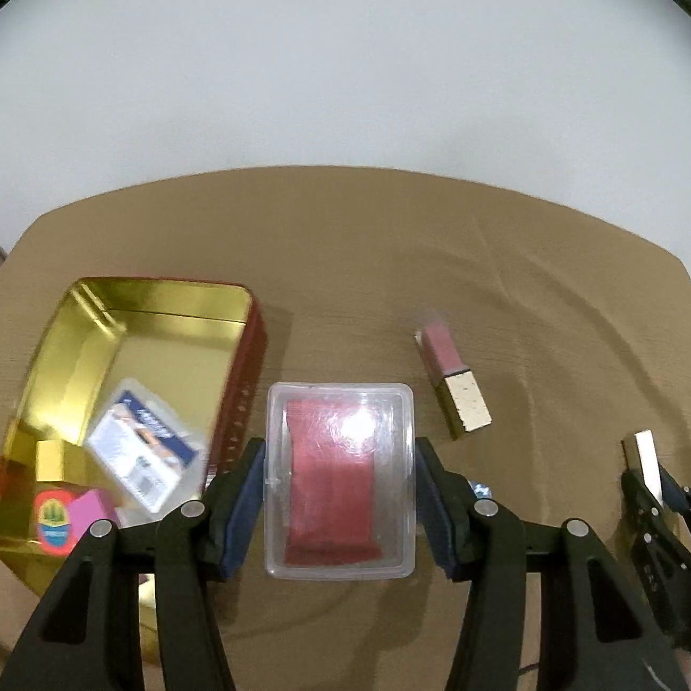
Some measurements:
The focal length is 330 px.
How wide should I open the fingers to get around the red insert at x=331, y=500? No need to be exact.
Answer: Probably around 3 cm.
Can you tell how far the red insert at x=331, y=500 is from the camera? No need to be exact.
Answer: 10 cm from the camera.
